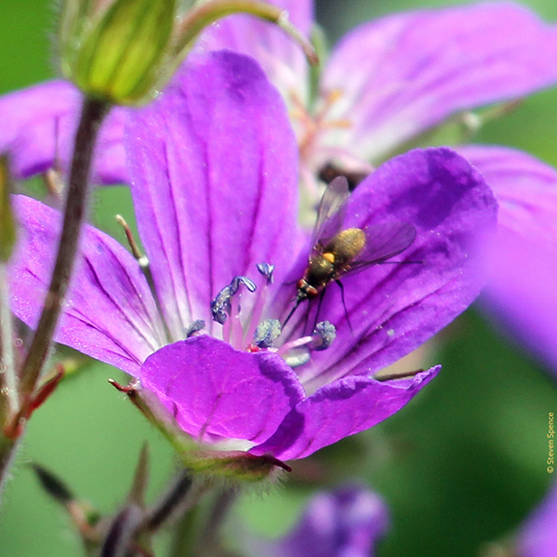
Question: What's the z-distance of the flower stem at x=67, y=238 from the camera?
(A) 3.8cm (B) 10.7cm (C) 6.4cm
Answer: (C)

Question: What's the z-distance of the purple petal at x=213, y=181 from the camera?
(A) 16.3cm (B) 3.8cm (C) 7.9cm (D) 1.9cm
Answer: (C)

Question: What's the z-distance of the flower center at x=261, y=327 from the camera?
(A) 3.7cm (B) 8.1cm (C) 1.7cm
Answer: (B)

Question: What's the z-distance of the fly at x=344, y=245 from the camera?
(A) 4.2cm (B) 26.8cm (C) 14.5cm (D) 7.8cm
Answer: (D)

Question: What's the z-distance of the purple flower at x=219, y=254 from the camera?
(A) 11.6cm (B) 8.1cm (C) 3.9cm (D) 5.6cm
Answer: (B)

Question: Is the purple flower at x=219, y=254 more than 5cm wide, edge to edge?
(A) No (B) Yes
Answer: (A)

